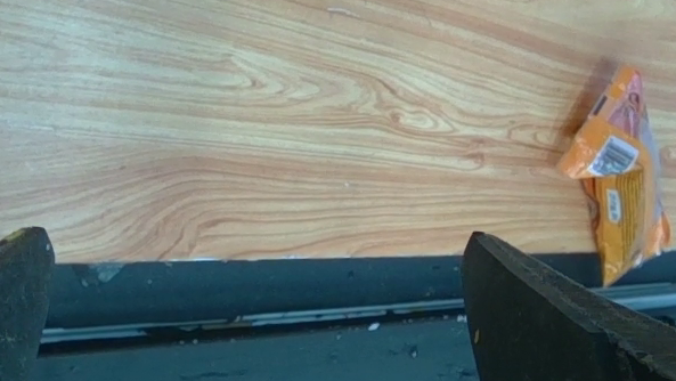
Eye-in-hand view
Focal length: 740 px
What's the depth to the lone orange bag near (x=618, y=173) (millimeters)? A rough figure will do. Digits only.
=> 456
What's the range from the camera to the spot at (x=145, y=258) (millimeters)? A rough figure will do. Digits only.
=> 304
Tell which is farther away: the spot at (x=527, y=342) or the spot at (x=591, y=150).
=> spot at (x=591, y=150)
What's the distance from my viewpoint to the spot at (x=351, y=47) (millimeters)? A rough figure will do. Digits only.
=> 337
